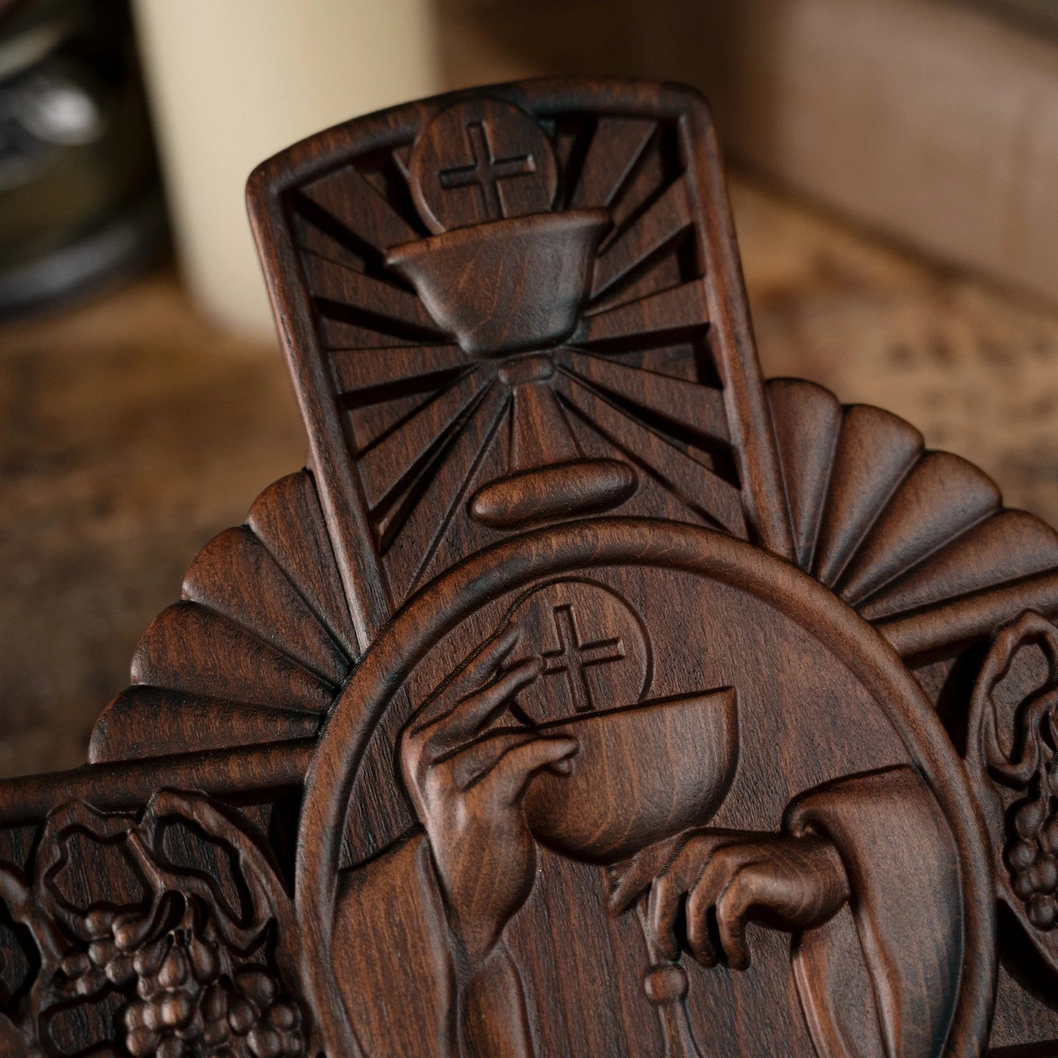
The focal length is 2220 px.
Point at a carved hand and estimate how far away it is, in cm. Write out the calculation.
Pixel: (479, 791)
Edge pixels: (479, 651), (479, 962)
Span in the image = 962 - 651 = 311 px
Real span ~ 3.8 cm
Depth = focal length * real span / span in the image = 2220 * 3.8 / 311 = 27.1 cm
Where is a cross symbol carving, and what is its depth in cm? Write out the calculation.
Pixel: (578, 656)
Edge pixels: (567, 604), (589, 711)
Span in the image = sqrt((589 - 567)**2 + (711 - 604)**2) = 109 px
Real span ~ 1.4 cm
Depth = focal length * real span / span in the image = 2220 * 1.4 / 109 = 28.5 cm
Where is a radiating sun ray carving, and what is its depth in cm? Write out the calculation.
Pixel: (508, 400)
Edge pixels: (334, 375), (706, 323)
Span in the image = sqrt((706 - 334)**2 + (375 - 323)**2) = 376 px
Real span ~ 4.9 cm
Depth = focal length * real span / span in the image = 2220 * 4.9 / 376 = 28.9 cm
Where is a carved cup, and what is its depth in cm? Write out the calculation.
Pixel: (636, 781)
Edge pixels: (532, 832), (735, 720)
Span in the image = sqrt((735 - 532)**2 + (832 - 720)**2) = 232 px
Real span ~ 2.9 cm
Depth = focal length * real span / span in the image = 2220 * 2.9 / 232 = 27.8 cm
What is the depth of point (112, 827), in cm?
26.6
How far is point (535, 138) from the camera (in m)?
0.294
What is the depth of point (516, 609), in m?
0.277
